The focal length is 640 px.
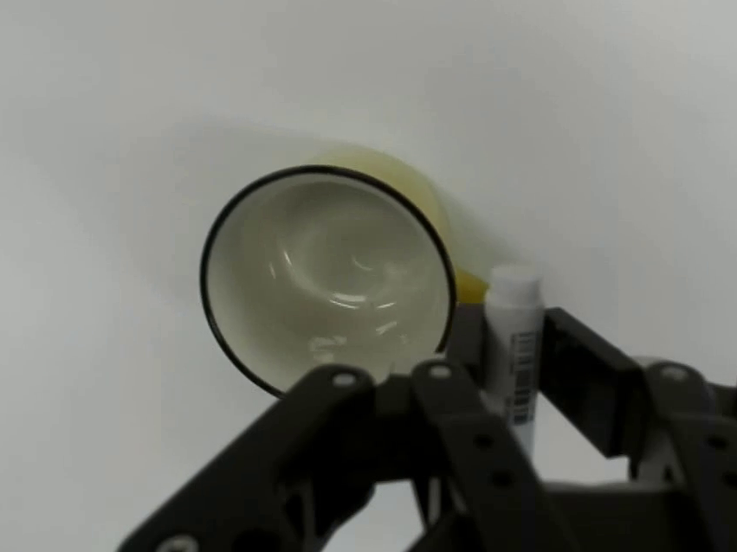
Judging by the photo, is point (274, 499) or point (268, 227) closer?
point (274, 499)

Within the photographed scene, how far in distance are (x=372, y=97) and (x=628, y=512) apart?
237mm

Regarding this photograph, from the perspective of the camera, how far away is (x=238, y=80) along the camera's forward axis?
0.299 m

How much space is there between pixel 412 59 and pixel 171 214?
0.144m

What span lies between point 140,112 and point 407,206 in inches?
6.32

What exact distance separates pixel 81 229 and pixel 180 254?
0.173 feet

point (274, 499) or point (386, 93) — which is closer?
point (274, 499)

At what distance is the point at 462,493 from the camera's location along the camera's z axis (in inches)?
3.45

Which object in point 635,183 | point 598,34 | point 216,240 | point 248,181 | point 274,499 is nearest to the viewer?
point 274,499

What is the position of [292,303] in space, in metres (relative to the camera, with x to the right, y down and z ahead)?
(-0.035, 0.013, 0.297)

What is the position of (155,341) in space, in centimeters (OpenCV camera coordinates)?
(-11.7, 3.6, 35.6)

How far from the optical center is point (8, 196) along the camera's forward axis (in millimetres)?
337

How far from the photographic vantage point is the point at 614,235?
30.1 cm

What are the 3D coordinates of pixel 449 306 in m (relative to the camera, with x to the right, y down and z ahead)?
(0.030, 0.011, 0.234)

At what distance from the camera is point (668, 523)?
0.085m

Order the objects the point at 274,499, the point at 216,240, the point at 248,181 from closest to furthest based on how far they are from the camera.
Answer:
the point at 274,499 < the point at 216,240 < the point at 248,181

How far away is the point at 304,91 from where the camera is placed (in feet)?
0.973

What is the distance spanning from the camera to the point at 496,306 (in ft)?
0.505

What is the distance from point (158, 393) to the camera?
1.209 feet

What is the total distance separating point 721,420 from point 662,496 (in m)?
0.019

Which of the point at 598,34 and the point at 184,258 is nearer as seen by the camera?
the point at 598,34

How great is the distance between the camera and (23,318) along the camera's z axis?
0.362 m

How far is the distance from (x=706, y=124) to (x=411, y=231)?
0.141 m
